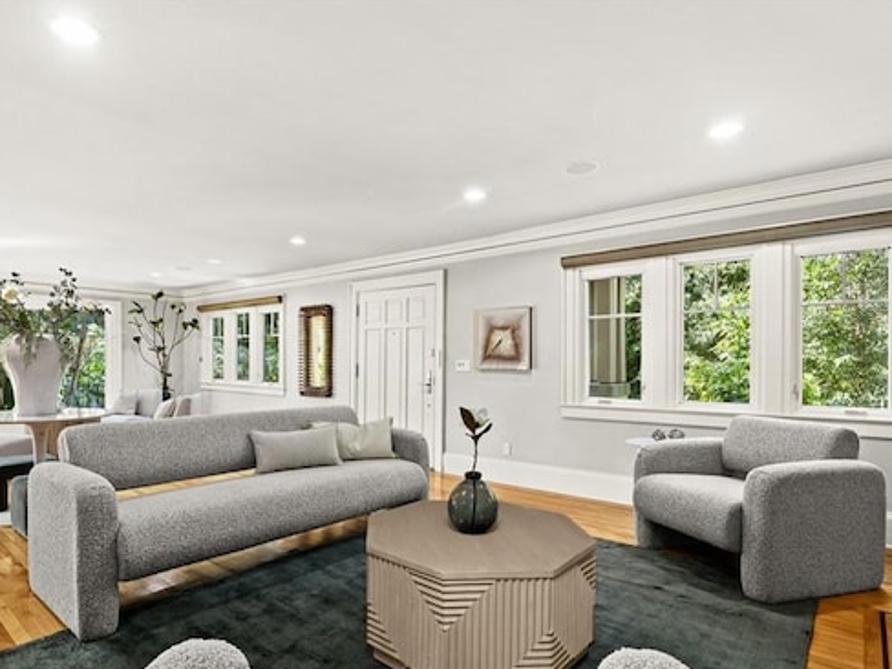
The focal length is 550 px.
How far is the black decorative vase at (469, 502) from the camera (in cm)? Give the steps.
Opposite edges: (472, 470), (472, 534)
Real size ≈ 25.3 cm
Apparent size = 534 - 470 = 64 px
Distance from the camera = focal length × real size / apparent size = 550 × 25.3 / 64 = 217.4 cm
